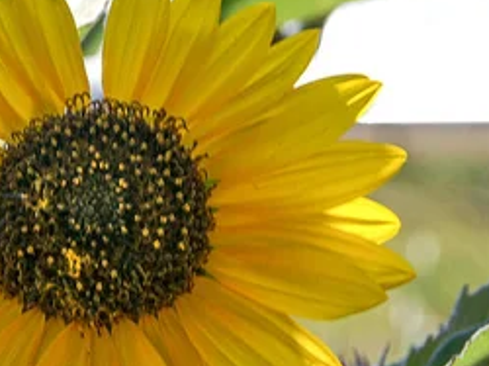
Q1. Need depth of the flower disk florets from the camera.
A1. Its depth is about 0.345 m.

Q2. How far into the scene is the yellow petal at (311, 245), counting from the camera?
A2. 0.322 m from the camera.

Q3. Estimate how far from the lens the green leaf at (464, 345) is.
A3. Estimated at 0.316 m.

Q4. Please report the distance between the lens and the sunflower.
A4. Its depth is about 0.342 m.

